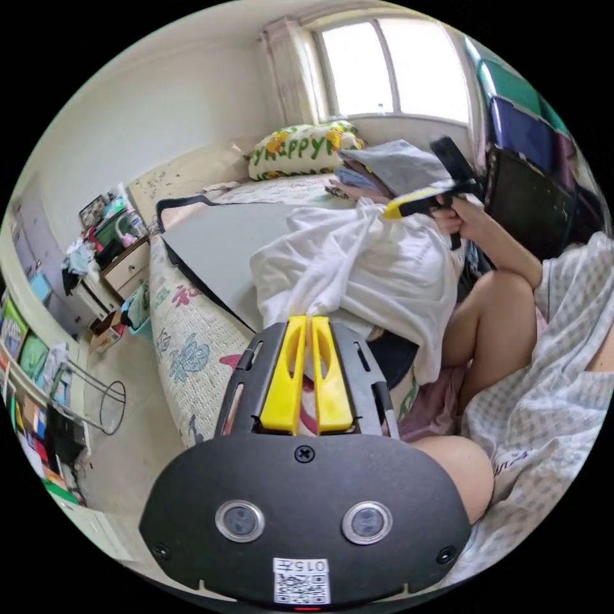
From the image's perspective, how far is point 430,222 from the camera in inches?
13.91

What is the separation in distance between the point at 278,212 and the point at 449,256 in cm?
51.5

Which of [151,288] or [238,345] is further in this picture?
[151,288]

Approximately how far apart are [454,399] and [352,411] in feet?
1.468

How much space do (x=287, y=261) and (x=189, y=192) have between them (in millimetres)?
2047

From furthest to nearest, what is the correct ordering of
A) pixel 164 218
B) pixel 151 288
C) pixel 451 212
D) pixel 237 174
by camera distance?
pixel 237 174 > pixel 164 218 > pixel 151 288 > pixel 451 212

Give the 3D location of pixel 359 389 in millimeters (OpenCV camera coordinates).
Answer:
(21, 33, 72)

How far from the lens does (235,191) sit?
1.291 metres

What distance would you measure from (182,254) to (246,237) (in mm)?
258

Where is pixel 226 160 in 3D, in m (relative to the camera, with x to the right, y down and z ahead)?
(-0.952, -1.739, 1.461)

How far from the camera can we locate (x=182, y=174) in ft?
4.053

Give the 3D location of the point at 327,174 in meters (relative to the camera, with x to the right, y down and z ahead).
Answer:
(0.131, -1.035, 1.108)

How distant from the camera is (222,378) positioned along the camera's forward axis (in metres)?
0.194

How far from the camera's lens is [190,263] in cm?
41.8

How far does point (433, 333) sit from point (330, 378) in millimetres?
205

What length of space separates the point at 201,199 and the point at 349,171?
1.350m

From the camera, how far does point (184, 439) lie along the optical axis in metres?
0.166

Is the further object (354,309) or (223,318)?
(223,318)

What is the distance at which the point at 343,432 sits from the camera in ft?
0.194

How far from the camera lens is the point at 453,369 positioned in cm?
36.8

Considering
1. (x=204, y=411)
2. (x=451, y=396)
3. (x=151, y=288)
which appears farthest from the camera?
(x=151, y=288)

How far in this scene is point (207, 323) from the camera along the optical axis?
0.266m

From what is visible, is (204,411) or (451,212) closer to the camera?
(204,411)
